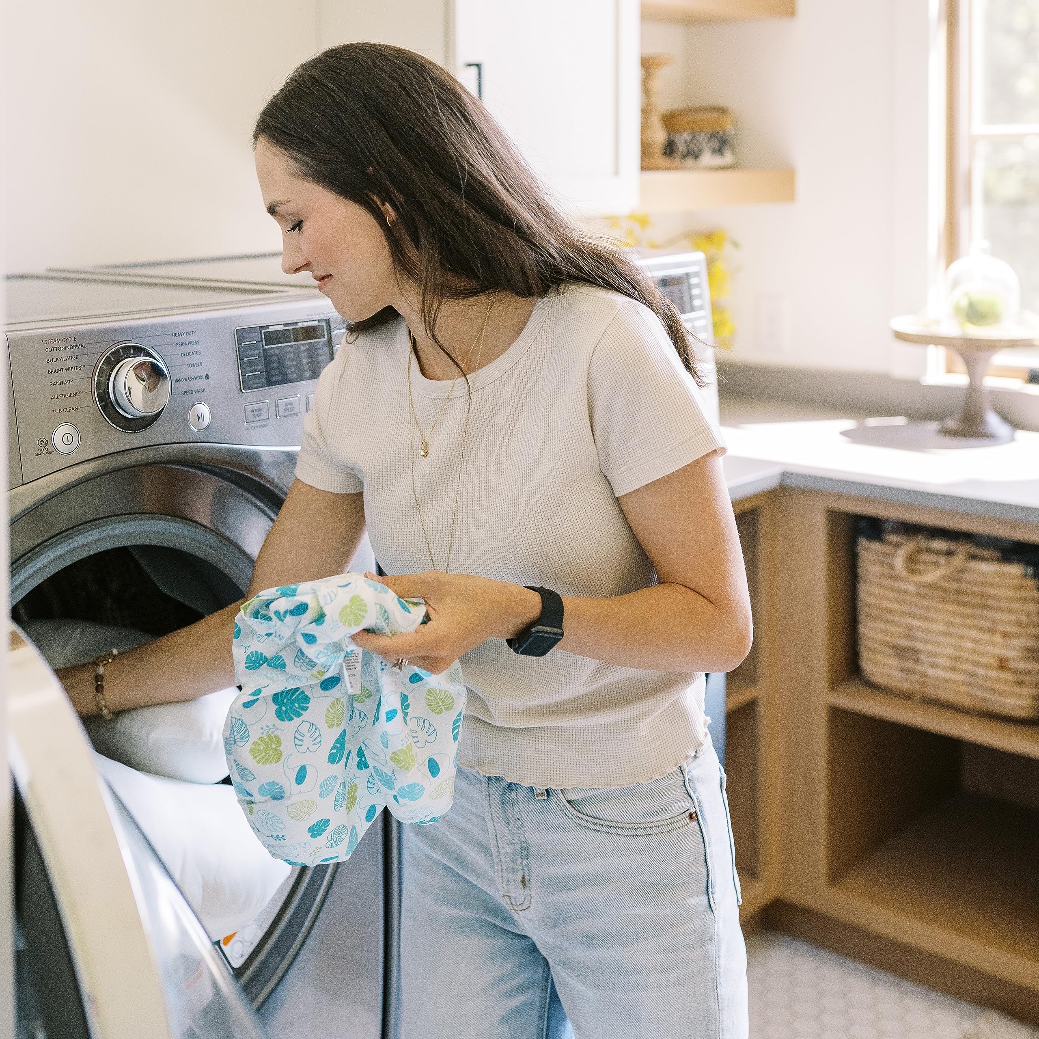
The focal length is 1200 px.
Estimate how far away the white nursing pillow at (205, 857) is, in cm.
110.2
